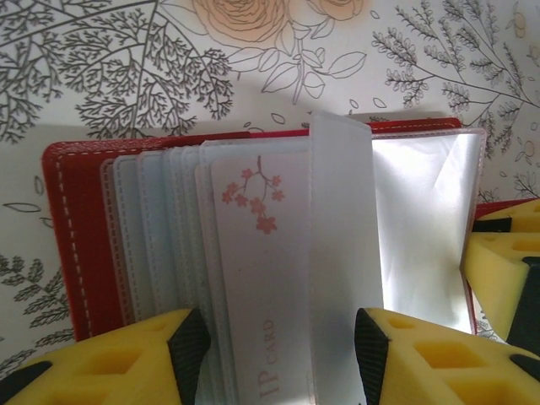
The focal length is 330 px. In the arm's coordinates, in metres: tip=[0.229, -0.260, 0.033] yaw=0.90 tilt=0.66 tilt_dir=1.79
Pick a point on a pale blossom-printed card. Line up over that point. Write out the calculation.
Pale blossom-printed card: pixel (261, 253)
Where the gripper would land: (270, 317)
Offset right in the image ≈ -0.003 m
Offset up in the image ≈ 0.020 m
Image right, in the arm's axes = (cos(yaw), sin(yaw)) = (cos(0.90), sin(0.90)) = (0.622, 0.783)
Image up, in the arm's axes = (-sin(yaw), cos(yaw)) = (-0.783, 0.622)
Move = offset right · image right + offset up · image up = -0.003 · (0.622, 0.783) + 0.020 · (-0.783, 0.622) = (-0.018, 0.010) m
Goal = tip + move = (0.229, -0.260) + (-0.018, 0.010) = (0.211, -0.250) m
Distance to move = √((-0.018)² + 0.010²) = 0.021 m
Lined up to begin with (within 0.02 m)? 0.021 ≥ 0.02, so no
